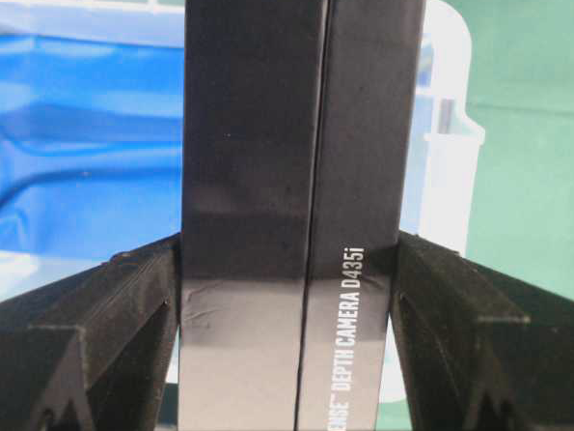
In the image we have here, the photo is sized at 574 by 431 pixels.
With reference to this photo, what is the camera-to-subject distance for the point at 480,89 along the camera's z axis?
0.438 m

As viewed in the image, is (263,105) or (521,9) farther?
(521,9)

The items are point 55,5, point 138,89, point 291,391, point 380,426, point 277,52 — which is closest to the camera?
point 277,52

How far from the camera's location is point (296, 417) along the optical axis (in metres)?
0.157

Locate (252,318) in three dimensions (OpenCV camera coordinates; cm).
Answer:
(-0.8, 2.5, 15.0)

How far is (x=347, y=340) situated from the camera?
0.502ft

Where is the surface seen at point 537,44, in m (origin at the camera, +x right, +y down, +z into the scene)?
(0.172, -0.117, 0.430)

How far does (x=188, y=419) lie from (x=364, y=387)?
45mm

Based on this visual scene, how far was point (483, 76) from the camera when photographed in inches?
17.19

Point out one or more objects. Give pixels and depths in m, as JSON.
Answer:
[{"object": "box", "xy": [292, 180], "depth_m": 0.141}]

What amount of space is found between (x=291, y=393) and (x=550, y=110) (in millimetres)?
357

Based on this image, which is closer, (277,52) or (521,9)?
(277,52)

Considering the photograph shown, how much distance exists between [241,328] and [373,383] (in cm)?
3.6

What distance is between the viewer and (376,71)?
0.136m

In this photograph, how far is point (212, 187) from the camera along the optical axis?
0.462 feet

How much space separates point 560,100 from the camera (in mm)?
437

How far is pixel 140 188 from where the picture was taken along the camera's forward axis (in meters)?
0.436
